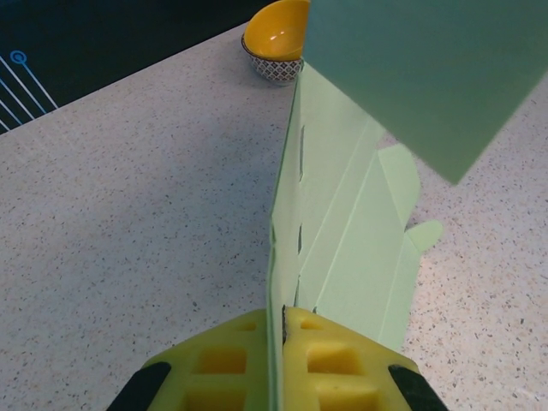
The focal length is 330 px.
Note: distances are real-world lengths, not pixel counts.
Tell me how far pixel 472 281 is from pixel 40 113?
618 millimetres

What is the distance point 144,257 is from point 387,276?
0.816ft

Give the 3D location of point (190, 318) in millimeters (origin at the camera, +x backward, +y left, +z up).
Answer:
(-320, 80, -109)

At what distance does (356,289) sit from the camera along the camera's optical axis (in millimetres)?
226

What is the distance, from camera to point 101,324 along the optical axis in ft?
1.056

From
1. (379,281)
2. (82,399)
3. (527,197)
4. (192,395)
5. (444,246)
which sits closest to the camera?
(192,395)

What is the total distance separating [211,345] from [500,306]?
0.329m

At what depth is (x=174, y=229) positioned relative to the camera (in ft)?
1.236

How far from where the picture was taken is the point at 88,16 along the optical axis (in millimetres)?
466

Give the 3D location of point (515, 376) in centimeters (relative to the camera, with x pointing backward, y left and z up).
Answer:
(-27.3, -19.9, -14.2)

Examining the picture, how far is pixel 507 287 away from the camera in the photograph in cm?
31.3

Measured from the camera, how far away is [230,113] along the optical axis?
1.567ft

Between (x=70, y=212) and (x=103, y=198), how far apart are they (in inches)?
1.60

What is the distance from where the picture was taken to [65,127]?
1.603ft

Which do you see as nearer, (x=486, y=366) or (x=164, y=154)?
(x=486, y=366)

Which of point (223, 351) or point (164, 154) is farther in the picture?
point (164, 154)

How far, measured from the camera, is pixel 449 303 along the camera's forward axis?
0.309 m
